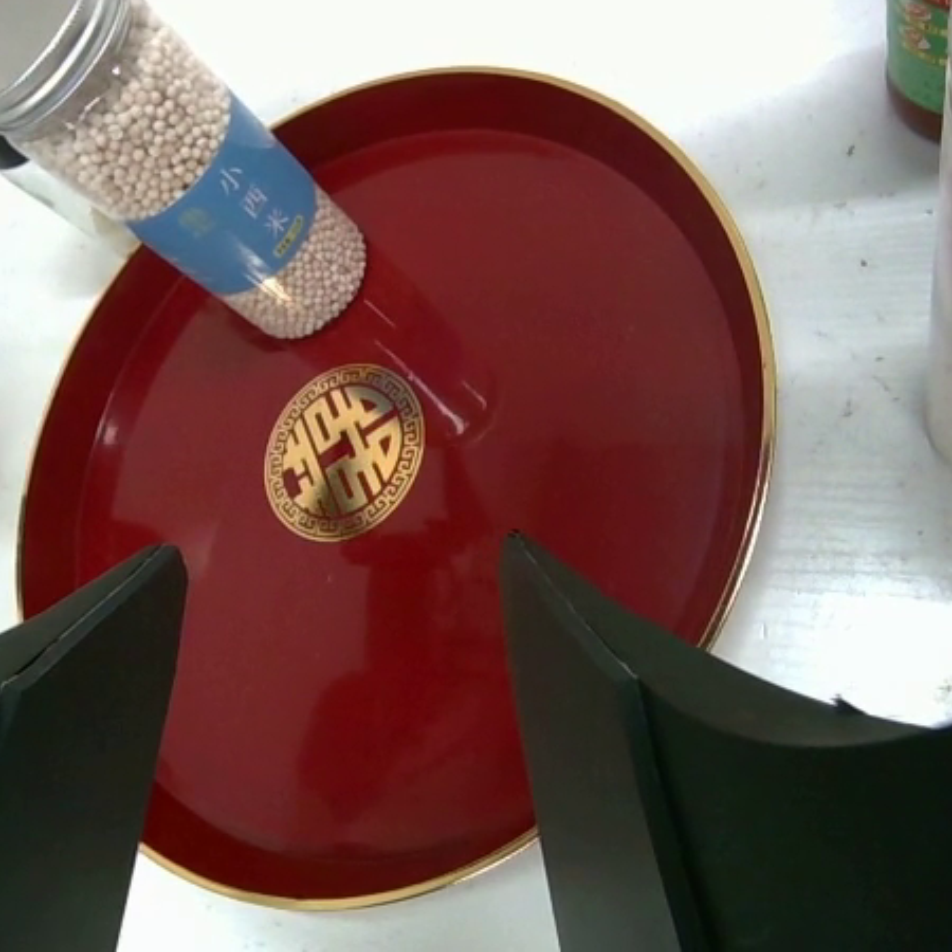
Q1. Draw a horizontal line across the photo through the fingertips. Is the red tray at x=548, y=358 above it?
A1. yep

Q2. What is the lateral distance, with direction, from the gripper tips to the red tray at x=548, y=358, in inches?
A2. 2.6 in right

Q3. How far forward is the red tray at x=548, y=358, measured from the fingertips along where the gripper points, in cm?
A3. approx. 12.3 cm

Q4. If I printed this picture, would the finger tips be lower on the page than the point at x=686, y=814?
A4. nope

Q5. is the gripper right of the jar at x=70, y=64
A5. yep

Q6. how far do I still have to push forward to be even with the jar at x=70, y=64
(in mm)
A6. approx. 141 mm

